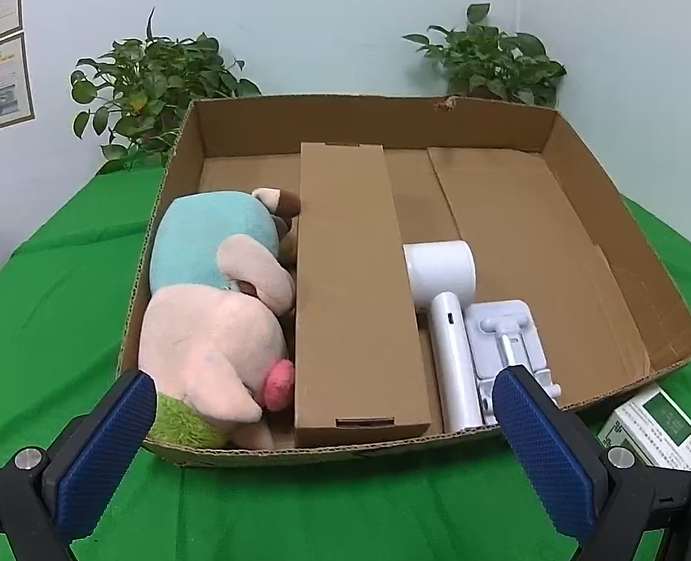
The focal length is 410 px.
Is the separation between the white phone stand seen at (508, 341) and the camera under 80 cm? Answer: Yep
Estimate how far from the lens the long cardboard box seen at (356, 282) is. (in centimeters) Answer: Approximately 28.7 cm
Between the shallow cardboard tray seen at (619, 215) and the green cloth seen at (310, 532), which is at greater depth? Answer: The shallow cardboard tray
